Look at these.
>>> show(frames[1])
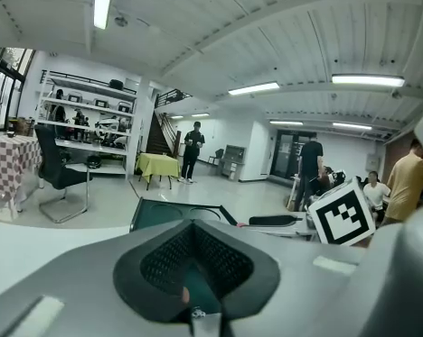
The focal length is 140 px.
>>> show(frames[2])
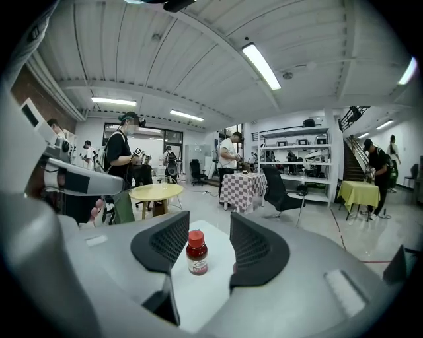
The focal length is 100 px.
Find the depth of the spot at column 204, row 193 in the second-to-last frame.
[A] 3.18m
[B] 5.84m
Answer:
A
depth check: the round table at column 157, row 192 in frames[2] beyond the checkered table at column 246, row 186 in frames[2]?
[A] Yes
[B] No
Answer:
B
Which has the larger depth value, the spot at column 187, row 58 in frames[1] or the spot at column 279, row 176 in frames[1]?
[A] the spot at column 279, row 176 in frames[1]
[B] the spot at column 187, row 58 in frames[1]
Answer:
A
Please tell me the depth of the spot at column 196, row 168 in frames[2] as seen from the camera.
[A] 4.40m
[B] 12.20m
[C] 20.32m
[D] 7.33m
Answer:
A
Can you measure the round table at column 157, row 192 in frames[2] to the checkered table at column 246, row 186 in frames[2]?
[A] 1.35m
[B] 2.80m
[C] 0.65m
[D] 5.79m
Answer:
A
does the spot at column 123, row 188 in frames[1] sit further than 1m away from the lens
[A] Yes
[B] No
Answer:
A
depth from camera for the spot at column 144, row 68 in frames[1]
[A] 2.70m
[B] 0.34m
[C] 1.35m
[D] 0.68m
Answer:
A
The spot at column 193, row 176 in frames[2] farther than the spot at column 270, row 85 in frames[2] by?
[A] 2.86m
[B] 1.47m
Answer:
A
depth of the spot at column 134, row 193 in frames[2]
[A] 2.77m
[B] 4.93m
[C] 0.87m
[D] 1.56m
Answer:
C
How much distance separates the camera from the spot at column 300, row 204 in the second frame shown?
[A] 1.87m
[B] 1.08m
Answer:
B
